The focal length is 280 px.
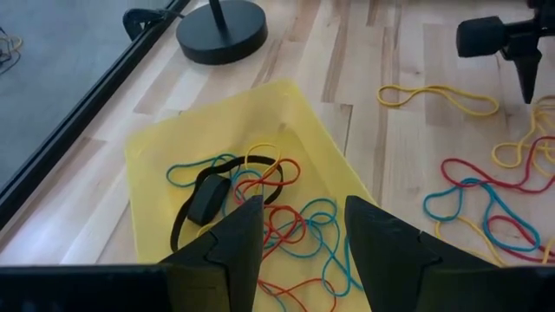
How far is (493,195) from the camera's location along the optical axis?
0.902 ft

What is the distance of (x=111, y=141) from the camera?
0.376 metres

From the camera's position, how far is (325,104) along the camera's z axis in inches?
14.55

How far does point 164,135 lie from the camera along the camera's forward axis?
30.3 cm

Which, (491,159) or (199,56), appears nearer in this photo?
(491,159)

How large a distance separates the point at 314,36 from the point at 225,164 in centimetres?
27.8

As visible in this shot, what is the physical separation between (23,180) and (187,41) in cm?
29.1

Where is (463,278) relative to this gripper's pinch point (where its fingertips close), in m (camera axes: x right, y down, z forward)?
(0.021, 0.001, -0.063)

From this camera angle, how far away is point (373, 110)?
0.355 metres

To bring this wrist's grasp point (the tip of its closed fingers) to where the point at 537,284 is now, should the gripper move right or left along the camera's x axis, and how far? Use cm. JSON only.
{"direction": "right", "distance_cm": 2.2}

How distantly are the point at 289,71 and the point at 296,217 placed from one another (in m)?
0.234

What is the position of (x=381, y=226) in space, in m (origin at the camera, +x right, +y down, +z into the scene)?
(0.028, 0.019, 0.078)

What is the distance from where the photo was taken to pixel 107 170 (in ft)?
1.143

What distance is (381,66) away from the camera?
400 millimetres

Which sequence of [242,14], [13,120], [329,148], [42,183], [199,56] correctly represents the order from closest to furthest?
[329,148], [42,183], [199,56], [242,14], [13,120]

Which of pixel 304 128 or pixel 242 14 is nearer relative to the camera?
pixel 304 128

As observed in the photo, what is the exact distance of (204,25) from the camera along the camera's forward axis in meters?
0.466

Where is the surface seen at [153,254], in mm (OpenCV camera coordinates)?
(-108, 82, 239)

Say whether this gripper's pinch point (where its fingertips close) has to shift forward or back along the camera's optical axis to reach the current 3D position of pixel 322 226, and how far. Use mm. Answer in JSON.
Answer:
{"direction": "forward", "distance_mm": 165}

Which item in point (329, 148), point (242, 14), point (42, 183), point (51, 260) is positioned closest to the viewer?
point (329, 148)

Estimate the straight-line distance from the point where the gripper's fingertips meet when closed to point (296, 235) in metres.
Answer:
0.172

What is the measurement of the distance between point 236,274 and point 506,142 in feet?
1.178

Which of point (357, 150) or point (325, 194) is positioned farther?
point (357, 150)

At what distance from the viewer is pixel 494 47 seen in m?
0.291

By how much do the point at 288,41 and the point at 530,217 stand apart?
0.387 metres

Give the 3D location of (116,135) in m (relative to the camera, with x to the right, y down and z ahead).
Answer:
(-0.223, -0.032, 0.381)

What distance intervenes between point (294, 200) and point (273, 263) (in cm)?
6.6
